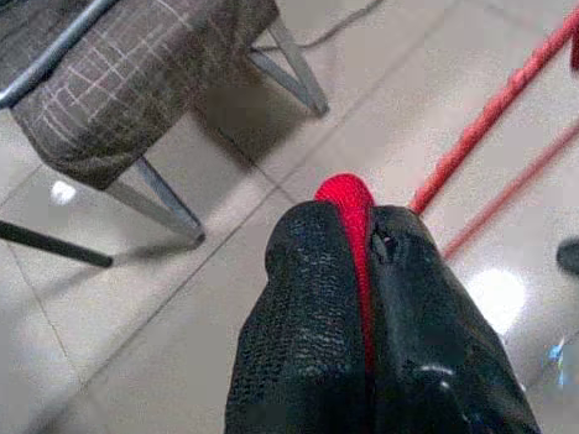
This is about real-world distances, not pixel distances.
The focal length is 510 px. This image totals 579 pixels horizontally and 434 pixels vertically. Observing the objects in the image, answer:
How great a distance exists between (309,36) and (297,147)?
27.4 cm

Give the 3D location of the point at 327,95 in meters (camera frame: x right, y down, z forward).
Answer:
(0.078, -0.250, 1.023)

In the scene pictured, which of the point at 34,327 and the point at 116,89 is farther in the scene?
the point at 34,327

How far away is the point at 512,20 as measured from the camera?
0.940 metres

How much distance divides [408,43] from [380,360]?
40.84 inches

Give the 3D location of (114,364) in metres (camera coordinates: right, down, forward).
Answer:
(-0.335, 0.282, 0.990)

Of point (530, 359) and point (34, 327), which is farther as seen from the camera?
point (34, 327)

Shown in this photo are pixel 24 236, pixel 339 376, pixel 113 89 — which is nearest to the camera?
pixel 339 376

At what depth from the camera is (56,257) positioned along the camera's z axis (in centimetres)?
111.6

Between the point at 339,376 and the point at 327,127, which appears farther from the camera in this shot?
the point at 327,127

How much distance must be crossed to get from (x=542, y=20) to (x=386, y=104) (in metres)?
0.337

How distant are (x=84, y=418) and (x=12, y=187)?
0.585 meters

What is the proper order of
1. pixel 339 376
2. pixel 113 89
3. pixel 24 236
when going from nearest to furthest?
pixel 339 376
pixel 113 89
pixel 24 236

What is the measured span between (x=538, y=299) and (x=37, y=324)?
966 mm

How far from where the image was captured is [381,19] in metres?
1.044

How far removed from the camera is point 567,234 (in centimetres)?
78.5

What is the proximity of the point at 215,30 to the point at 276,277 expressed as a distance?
0.690m

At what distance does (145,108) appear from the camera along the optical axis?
705 mm

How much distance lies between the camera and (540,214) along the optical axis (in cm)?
80.8

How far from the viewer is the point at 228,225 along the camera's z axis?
1.001 meters

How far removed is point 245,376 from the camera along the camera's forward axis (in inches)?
2.42

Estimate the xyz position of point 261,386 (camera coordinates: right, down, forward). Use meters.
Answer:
(-0.003, 0.019, 0.059)

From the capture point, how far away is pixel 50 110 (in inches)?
26.88
